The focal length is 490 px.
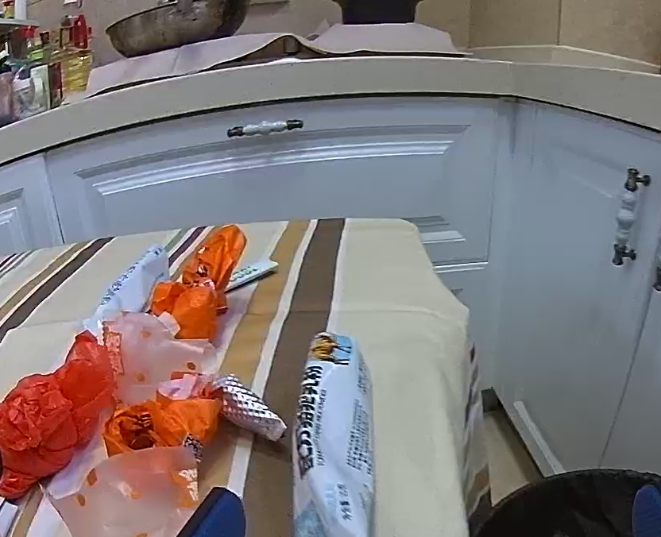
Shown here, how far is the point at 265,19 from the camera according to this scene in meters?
1.17

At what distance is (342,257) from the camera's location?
0.42m

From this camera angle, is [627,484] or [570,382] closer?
[627,484]

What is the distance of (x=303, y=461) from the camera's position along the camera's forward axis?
0.17 m

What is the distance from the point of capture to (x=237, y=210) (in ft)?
2.61

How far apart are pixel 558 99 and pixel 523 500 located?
1.727ft

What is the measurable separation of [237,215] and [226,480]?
2.095 ft

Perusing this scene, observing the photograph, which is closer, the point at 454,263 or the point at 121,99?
the point at 121,99

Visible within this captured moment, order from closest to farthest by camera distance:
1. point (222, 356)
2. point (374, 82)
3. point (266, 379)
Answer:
1. point (266, 379)
2. point (222, 356)
3. point (374, 82)

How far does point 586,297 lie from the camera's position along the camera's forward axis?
608 millimetres

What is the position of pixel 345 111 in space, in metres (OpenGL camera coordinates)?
(0.016, 0.251, -0.755)

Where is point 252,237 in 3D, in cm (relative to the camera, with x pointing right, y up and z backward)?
(-8.0, 3.3, -49.3)

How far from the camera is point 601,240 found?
22.17 inches

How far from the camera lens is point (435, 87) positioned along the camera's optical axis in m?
0.74

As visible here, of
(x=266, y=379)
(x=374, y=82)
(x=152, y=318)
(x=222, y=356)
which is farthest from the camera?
(x=374, y=82)

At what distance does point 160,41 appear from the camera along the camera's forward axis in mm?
854

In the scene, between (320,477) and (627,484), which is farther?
(627,484)

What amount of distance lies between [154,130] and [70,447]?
2.054 feet

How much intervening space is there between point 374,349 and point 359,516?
0.14m

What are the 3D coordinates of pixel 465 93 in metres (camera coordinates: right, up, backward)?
(0.203, 0.292, -0.742)

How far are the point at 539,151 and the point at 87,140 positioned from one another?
0.73m

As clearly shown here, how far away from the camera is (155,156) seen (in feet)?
2.47

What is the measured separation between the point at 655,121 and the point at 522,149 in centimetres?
35.6
